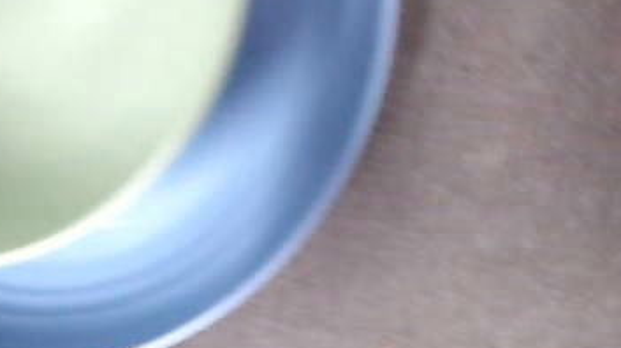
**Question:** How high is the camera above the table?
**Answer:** The lens's height over the table is 22.8 centimetres.

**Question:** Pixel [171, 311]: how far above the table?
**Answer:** Relative to the table, the height of pixel [171, 311] is 1.9 centimetres.

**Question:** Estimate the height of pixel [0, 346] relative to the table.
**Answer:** Measured up from the table, pixel [0, 346] is at 2.0 centimetres.

